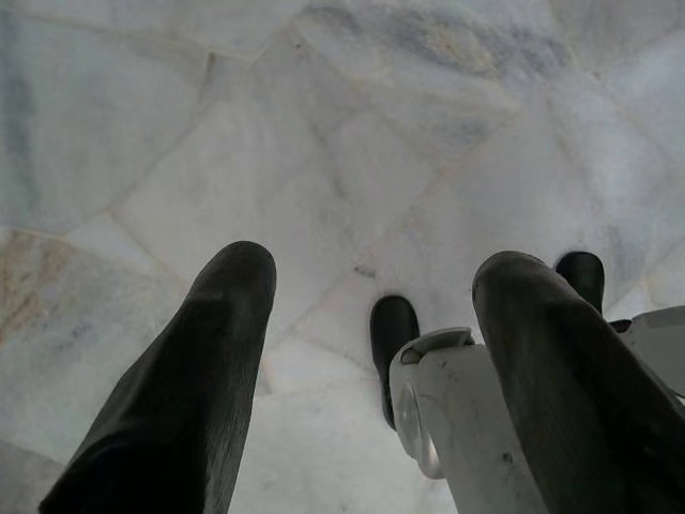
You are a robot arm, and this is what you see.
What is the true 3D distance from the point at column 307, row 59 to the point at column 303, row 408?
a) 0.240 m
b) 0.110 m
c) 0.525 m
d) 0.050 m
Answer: c
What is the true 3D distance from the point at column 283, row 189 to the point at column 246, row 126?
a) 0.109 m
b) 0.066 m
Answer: a
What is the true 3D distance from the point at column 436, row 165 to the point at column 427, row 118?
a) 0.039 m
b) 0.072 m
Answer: b
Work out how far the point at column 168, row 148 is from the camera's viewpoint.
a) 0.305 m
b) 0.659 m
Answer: b
